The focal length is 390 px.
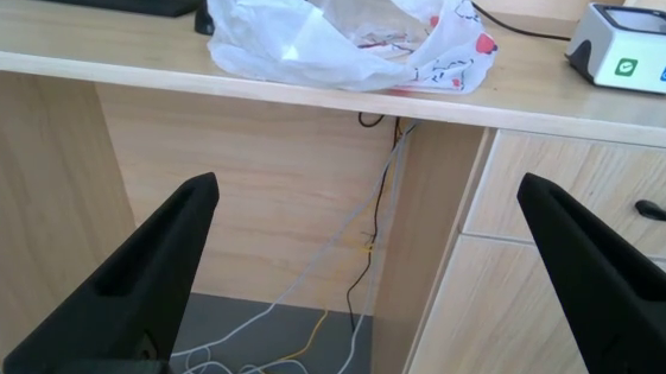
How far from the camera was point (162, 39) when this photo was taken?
0.442m

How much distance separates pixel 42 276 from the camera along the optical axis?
0.838 meters

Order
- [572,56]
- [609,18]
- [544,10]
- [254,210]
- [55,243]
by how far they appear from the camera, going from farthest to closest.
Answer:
[254,210] → [55,243] → [544,10] → [572,56] → [609,18]

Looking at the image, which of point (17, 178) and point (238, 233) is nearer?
point (17, 178)

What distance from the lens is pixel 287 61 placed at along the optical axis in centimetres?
28.1

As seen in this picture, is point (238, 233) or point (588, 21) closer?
point (588, 21)

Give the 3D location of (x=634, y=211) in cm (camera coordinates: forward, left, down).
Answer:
(38.9, -31.4, 2.6)

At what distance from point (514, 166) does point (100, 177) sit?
968mm

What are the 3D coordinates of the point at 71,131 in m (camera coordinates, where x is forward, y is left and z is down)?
(0.870, 0.580, -0.123)

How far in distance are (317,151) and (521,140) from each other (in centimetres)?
61.7

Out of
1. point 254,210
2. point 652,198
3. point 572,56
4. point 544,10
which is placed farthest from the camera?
point 254,210

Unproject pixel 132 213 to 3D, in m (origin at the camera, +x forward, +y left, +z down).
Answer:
(1.121, 0.579, 0.078)

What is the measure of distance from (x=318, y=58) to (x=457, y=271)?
0.314 metres

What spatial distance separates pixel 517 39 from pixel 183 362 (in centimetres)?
114.7

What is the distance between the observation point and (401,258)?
2.527ft

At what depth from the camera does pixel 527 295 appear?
1.549 ft

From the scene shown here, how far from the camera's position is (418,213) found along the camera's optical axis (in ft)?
2.158

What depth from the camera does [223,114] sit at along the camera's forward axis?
0.918 meters

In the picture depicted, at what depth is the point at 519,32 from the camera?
0.606 metres

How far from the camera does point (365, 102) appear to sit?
0.348 metres

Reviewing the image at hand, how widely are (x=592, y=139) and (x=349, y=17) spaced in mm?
336

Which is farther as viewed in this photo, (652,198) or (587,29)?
(587,29)

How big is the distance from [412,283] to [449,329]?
0.376 feet
